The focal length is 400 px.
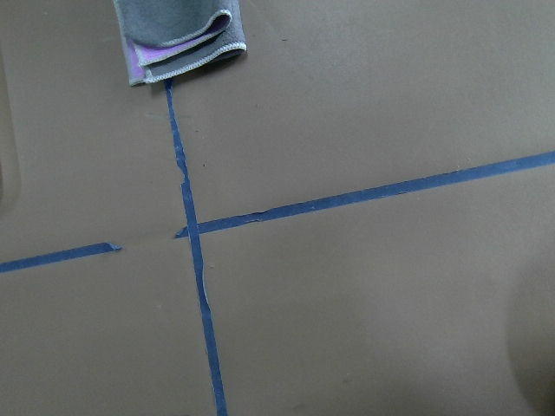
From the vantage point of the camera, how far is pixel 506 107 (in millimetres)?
336

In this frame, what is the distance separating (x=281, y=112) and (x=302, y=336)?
20.3cm

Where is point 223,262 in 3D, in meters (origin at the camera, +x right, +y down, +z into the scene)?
(-0.051, 0.051, 0.370)

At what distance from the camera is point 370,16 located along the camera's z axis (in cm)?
36.0

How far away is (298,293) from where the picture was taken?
35.7 cm

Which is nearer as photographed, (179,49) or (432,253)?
(432,253)

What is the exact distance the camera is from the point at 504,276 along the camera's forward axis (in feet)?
1.080

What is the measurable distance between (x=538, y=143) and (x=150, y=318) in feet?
1.229

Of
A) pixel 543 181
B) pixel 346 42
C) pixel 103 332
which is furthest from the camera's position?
pixel 103 332

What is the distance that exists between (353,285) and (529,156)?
181mm

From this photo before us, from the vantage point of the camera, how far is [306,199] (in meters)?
0.360

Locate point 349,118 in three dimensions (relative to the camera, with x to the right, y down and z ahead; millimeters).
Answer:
(64, -79, 358)

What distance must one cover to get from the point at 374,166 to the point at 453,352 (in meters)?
0.169

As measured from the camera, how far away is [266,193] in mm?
367

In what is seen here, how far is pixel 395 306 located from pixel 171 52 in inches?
12.06

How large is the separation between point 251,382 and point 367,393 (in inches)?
3.98

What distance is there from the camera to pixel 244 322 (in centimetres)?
36.4

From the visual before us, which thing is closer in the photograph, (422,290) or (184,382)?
(422,290)

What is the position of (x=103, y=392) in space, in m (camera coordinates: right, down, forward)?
(-0.168, 0.178, 0.384)

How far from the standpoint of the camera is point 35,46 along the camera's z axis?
0.417 m

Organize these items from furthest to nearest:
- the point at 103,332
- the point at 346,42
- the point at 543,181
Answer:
the point at 103,332
the point at 346,42
the point at 543,181

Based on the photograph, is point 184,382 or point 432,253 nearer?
point 432,253

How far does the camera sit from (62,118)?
1.335 ft
